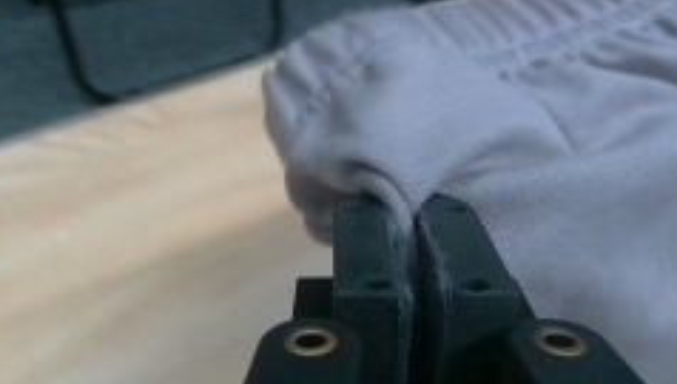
<question>What is the depth value of the gathered hem at (408, 189)?</question>
<answer>9.8 cm</answer>
<question>From this vantage point, how far off is the spot at (231, 1)?</question>
<answer>148.9 cm</answer>
<question>Tell me the distance from the viewpoint to the spot at (601, 214).</question>
<answer>10.9 cm</answer>
<question>The spot at (484, 52): how much farther than the spot at (411, 254)?</question>
<answer>3.8 cm</answer>
<question>Depth order question: does the spot at (78, 254) come after the spot at (72, 89) going away from the camera? Return a boolean.</question>
<answer>false</answer>
